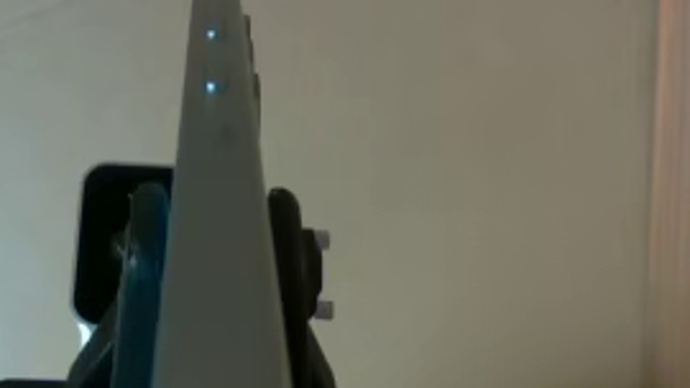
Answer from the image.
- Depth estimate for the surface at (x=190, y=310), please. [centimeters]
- Somewhere near 8.9 centimeters.
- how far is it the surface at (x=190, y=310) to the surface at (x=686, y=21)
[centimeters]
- Roughly 51.1 centimeters.
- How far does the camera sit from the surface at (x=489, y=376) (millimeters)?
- Looks like 833 millimeters.
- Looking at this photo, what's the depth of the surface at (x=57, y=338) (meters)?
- About 0.617 meters from the camera.
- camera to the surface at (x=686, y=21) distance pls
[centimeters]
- Looks like 53.5 centimeters.
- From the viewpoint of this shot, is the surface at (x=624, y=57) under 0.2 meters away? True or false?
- False
